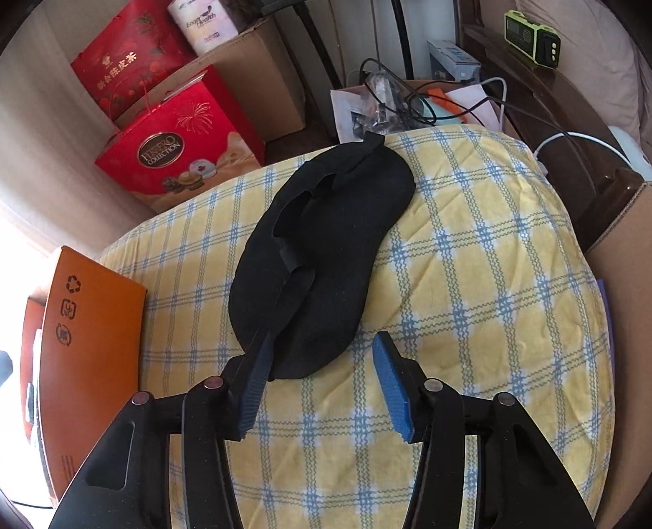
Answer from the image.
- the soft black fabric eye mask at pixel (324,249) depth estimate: 153 millimeters
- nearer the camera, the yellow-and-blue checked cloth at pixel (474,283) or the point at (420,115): the yellow-and-blue checked cloth at pixel (474,283)
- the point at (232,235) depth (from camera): 192 millimeters
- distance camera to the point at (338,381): 127 millimeters
